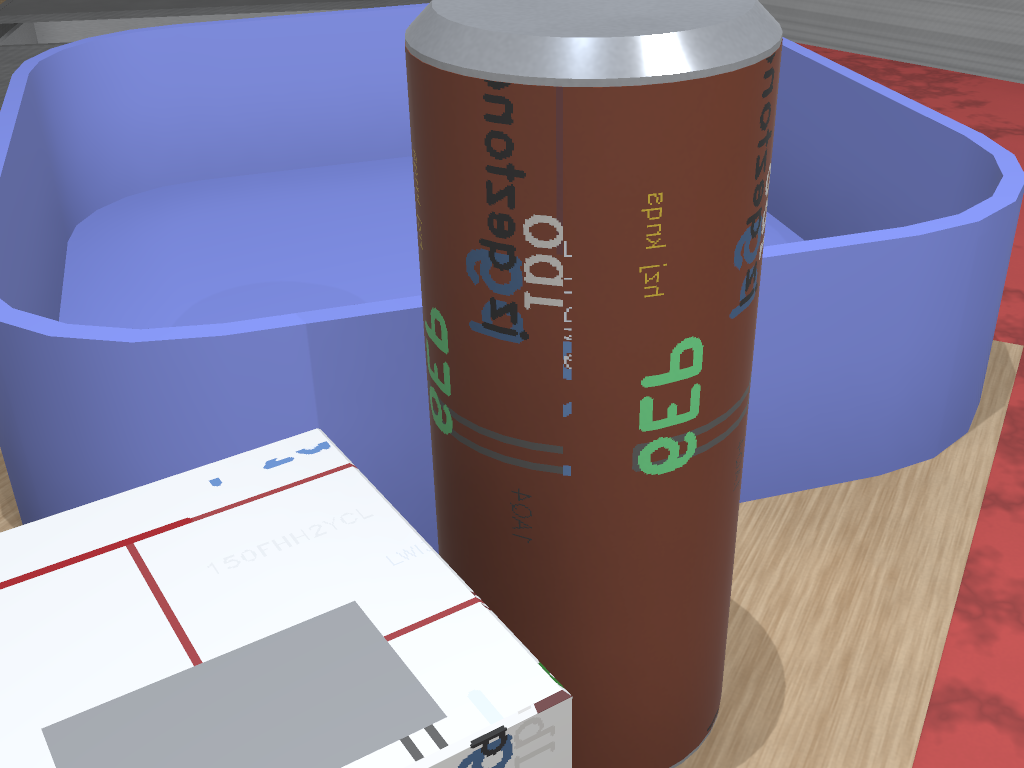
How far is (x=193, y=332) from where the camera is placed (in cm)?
22.8

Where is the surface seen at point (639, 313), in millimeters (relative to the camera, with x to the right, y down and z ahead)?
(17, -10, 159)

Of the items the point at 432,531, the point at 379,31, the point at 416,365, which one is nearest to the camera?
the point at 416,365

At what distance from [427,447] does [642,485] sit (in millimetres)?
87

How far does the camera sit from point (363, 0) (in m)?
1.636

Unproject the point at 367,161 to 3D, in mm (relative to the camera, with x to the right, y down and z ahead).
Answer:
(-62, -95, 499)

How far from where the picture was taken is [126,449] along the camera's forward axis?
238 mm

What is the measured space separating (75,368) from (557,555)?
0.362 feet

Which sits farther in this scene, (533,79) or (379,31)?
(379,31)

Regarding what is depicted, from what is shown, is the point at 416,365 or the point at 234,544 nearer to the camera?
the point at 234,544

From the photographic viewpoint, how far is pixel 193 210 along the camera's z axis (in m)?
0.454

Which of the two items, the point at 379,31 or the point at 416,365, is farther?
the point at 379,31

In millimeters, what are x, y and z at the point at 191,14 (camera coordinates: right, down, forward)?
(-446, -515, 1623)

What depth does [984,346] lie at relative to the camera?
0.974 ft

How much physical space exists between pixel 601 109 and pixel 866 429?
0.546ft

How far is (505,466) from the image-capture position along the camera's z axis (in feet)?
0.575

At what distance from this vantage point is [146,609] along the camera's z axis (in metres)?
0.144

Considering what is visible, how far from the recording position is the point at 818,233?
40.5cm

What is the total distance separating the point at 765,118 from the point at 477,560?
82 mm

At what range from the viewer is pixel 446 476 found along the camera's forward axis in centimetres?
18.9

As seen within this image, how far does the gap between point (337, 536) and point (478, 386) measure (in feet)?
0.102

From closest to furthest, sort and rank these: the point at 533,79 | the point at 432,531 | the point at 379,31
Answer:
the point at 533,79, the point at 432,531, the point at 379,31

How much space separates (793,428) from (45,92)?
0.295 meters
